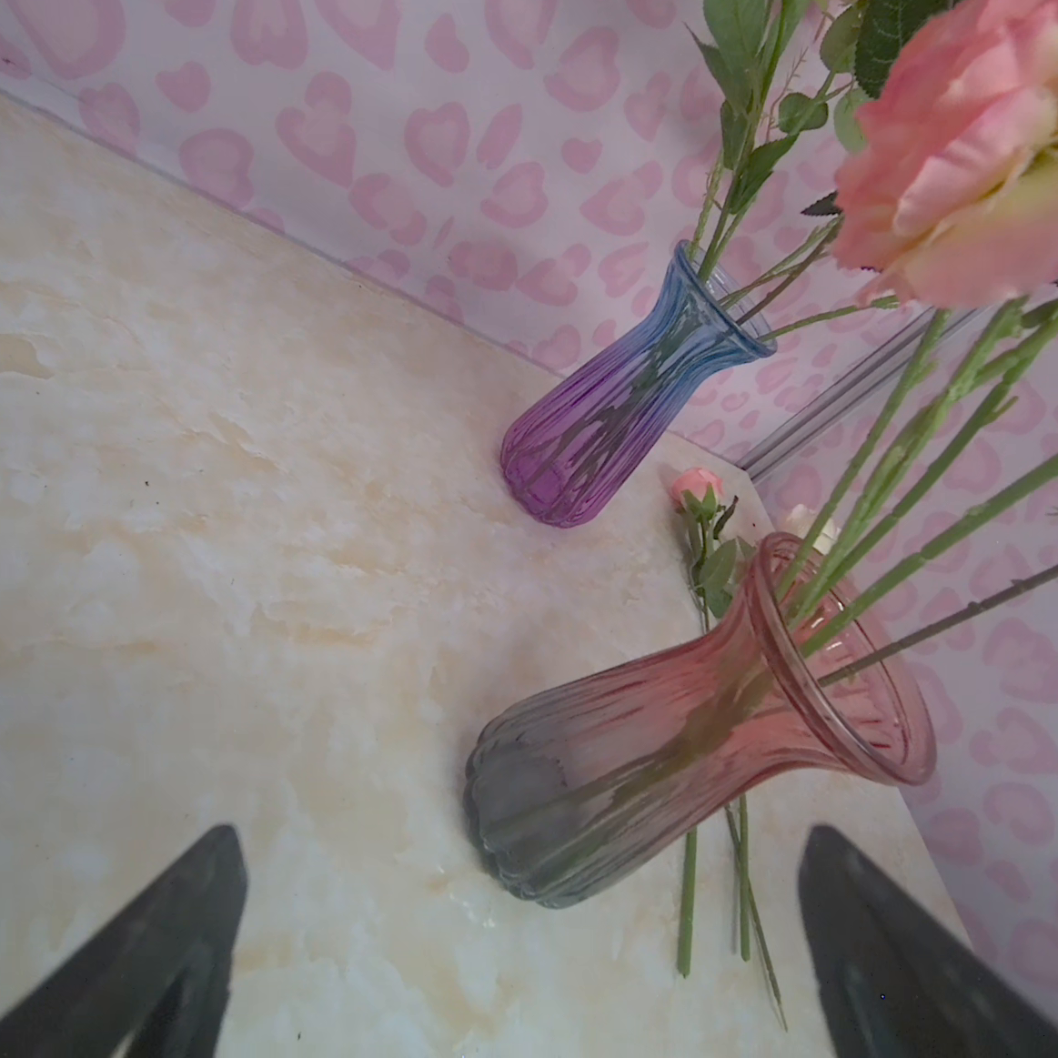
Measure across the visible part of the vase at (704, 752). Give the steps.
Actual size ≈ 21.9 cm
Edge pixels: (505, 885), (883, 634)
Size in the image = √((883 - 505)² + (885 - 634)²) = 454 px
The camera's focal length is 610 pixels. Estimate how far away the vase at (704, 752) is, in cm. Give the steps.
Depth = focal length × actual size / size in the image = 610 × 21.9 / 454 = 29.4 cm
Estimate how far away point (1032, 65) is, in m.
0.109
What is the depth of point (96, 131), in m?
0.466
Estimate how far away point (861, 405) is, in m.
0.860
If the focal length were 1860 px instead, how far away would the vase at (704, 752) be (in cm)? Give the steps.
Depth = focal length × actual size / size in the image = 1860 × 21.9 / 454 = 89.7 cm
